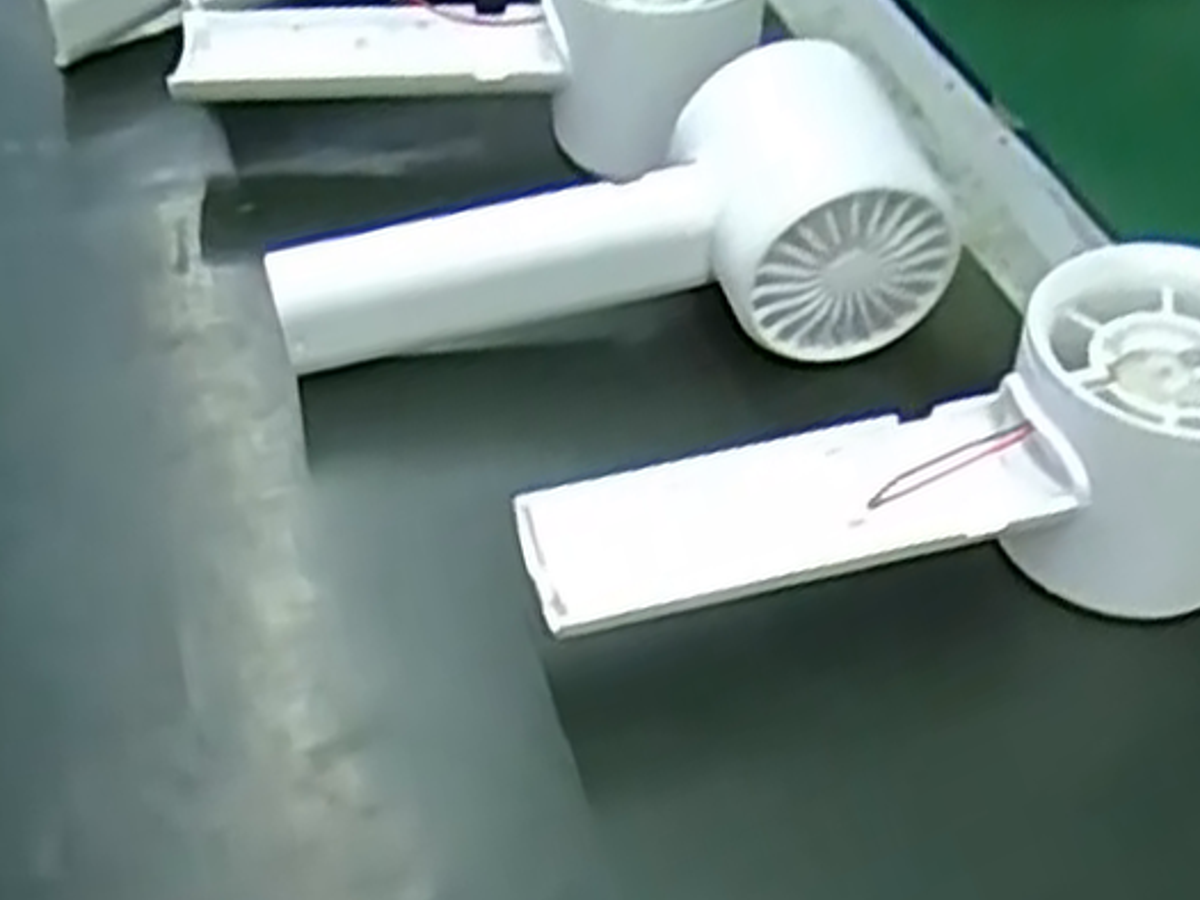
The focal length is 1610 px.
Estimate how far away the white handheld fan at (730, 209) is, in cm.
39.0
